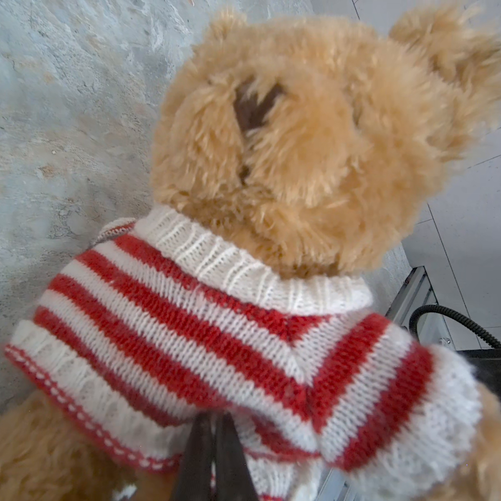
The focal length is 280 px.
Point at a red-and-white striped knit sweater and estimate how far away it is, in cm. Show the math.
Pixel: (169, 329)
Edges: (41, 297), (467, 451)
Apparent size = √((467 − 41)² + (451 − 297)²) = 453 px
Actual size ≈ 14.3 cm
Distance from the camera = focal length × actual size / apparent size = 280 × 14.3 / 453 = 8.8 cm
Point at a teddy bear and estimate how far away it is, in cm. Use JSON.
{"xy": [208, 310], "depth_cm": 9.0}
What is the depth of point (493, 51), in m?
0.10
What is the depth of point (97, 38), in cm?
20.1
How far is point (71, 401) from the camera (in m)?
0.09
